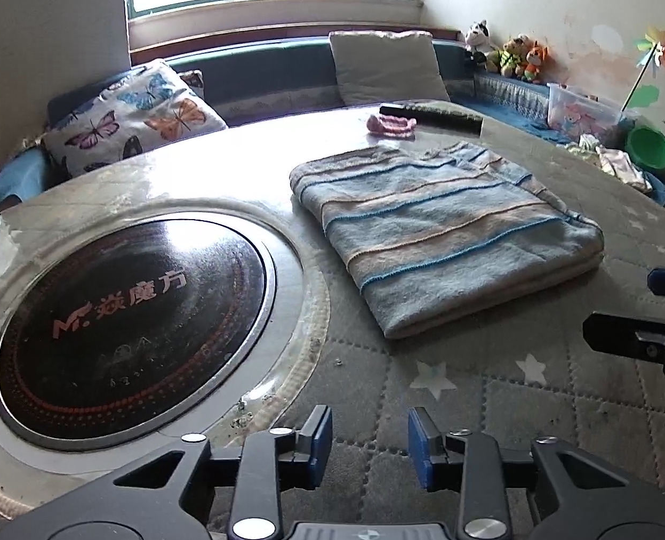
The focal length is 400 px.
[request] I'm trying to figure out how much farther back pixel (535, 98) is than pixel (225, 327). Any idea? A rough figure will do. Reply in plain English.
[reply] Looks like 1.5 m.
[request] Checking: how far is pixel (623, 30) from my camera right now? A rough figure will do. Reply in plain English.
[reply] Somewhere near 1.3 m.
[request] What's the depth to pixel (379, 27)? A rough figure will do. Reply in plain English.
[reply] 2.4 m.
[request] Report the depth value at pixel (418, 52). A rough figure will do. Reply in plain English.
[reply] Around 1.9 m.
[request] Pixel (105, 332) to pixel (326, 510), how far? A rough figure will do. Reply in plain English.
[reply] Somewhere around 0.2 m.
